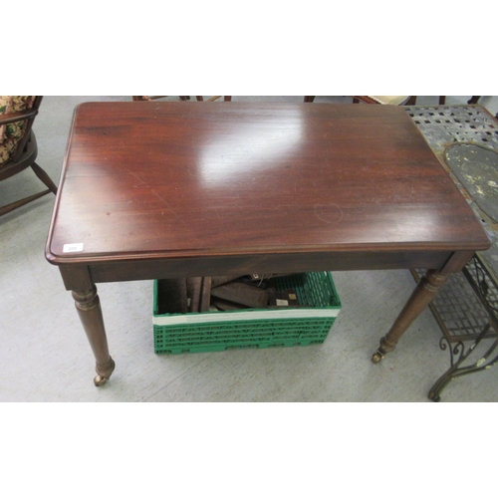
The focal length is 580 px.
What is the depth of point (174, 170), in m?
1.791
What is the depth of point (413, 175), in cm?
187.6
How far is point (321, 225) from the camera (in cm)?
169.2
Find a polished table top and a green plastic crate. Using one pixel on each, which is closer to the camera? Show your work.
Polished table top: pixel (252, 200), depth ≈ 173.7 cm
Green plastic crate: pixel (254, 322), depth ≈ 206.5 cm
Compare the depths: 173.7 < 206.5
Closer: polished table top
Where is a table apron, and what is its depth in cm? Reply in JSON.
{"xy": [247, 266], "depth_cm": 167.9}
